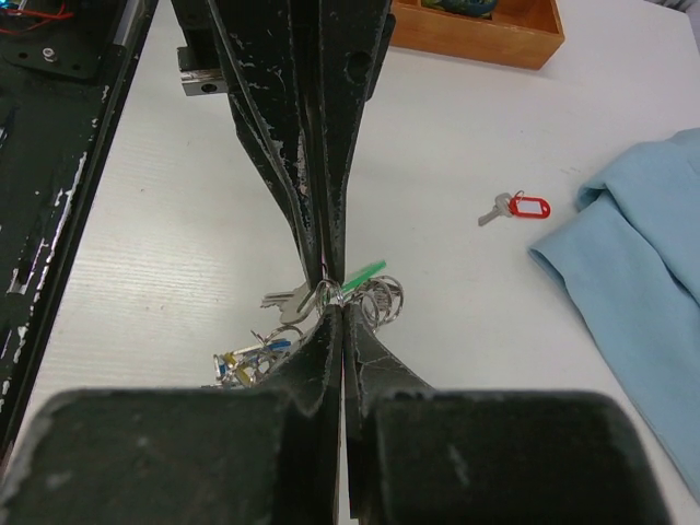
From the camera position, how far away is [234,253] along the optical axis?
1.130ft

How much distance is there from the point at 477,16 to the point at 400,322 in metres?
0.337

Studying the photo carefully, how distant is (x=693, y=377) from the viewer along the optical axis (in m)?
0.375

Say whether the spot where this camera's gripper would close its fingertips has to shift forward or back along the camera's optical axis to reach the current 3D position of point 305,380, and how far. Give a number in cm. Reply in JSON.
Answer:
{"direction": "back", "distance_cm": 6.7}

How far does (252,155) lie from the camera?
17.9 centimetres

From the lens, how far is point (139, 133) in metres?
0.360

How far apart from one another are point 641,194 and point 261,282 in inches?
14.47

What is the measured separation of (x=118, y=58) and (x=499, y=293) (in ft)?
1.324

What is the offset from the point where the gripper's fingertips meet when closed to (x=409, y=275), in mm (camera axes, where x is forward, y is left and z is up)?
(226, -54, 7)

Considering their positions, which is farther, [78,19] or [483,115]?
[483,115]

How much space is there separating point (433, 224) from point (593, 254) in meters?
0.149

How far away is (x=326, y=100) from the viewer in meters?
0.126

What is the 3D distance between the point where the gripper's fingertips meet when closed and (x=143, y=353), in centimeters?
21.8

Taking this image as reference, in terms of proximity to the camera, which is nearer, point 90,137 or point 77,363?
point 77,363

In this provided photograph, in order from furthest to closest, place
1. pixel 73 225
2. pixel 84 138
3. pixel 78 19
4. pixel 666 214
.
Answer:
1. pixel 666 214
2. pixel 78 19
3. pixel 84 138
4. pixel 73 225

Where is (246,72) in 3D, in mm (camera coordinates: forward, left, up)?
(116, 28, 52)

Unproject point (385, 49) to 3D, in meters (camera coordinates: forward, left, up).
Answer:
(0.136, -0.011, 0.069)

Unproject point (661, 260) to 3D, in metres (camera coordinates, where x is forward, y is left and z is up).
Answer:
(0.384, -0.283, 0.003)

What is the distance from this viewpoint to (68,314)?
0.988ft

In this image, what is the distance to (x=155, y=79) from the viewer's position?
382 mm

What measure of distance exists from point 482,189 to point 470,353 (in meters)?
0.166

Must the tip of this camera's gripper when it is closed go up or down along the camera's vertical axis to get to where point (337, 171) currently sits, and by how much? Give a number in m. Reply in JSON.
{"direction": "up", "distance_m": 0.047}

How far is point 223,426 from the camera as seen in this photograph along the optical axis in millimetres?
32

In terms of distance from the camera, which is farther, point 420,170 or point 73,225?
point 420,170

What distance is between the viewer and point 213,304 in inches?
12.88

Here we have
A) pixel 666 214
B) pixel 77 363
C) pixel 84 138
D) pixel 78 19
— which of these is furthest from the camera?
pixel 666 214

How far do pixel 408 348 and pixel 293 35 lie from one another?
0.913 ft
